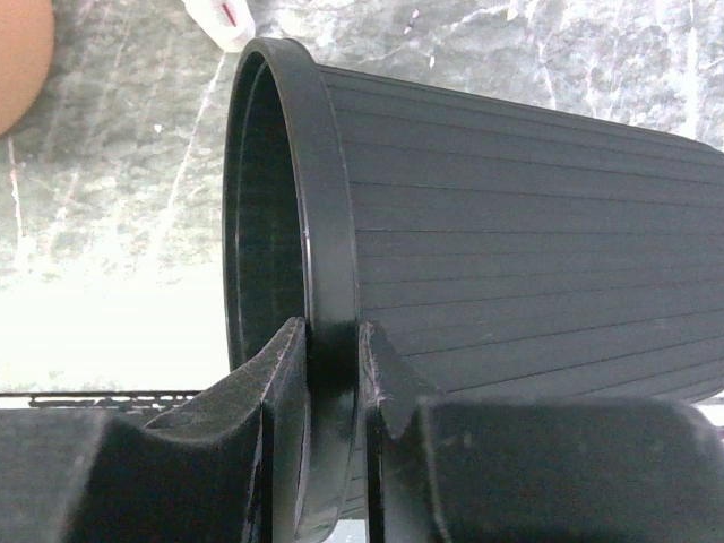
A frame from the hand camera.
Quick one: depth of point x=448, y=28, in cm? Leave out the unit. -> 39.4
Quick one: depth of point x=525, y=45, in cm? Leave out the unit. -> 40.1
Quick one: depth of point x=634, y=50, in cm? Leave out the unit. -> 40.9
